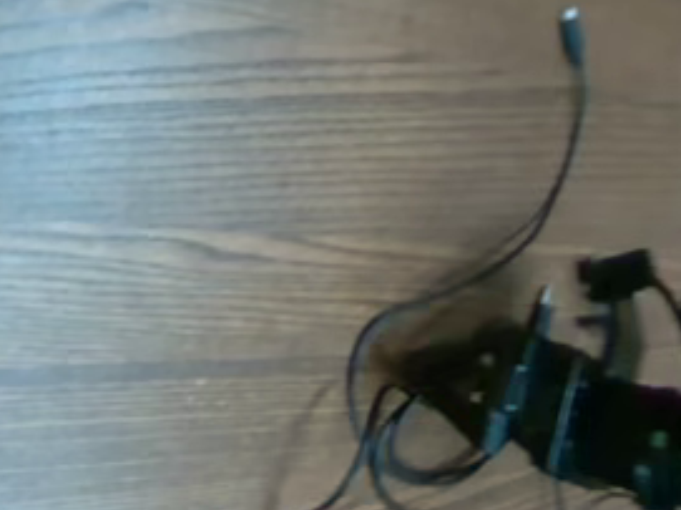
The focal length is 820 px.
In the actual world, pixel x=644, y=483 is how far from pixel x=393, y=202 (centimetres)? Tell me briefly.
Approximately 21.1 centimetres.
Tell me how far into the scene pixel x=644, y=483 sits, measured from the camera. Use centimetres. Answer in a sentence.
Pixel x=644, y=483 sits about 42.7 centimetres away.
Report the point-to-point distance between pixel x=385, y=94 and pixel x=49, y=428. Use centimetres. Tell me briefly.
Straight line: 27.3 centimetres.
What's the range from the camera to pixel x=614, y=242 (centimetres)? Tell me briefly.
63.2 centimetres, roughly.
